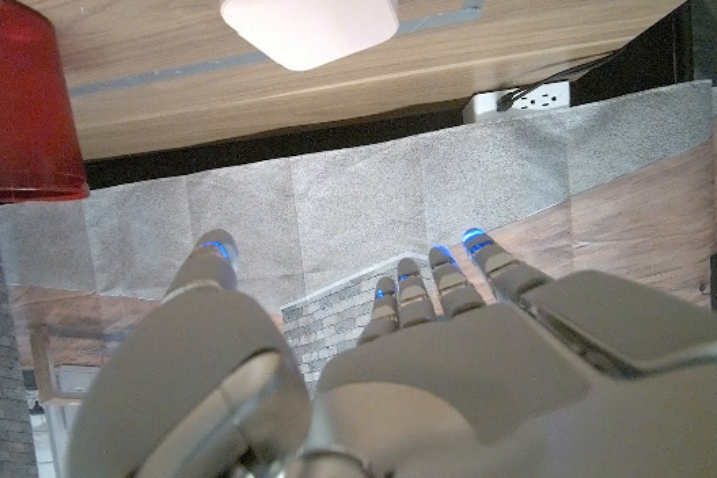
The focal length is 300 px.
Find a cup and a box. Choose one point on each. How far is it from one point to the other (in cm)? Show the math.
Cup: at (14, 103), depth: about 21.9 cm
Box: at (310, 23), depth: about 19.6 cm
Gap across the image: about 22.1 cm
Depth gap = 21.9 - 19.6 = 2.3 cm
Distance = sqrt(gap across the image^2 + depth gap^2) = sqrt(22.1^2 + 2.3^2) = 22.2 cm
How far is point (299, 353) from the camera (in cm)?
56.2
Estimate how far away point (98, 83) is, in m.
0.347
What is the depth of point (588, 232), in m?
0.467
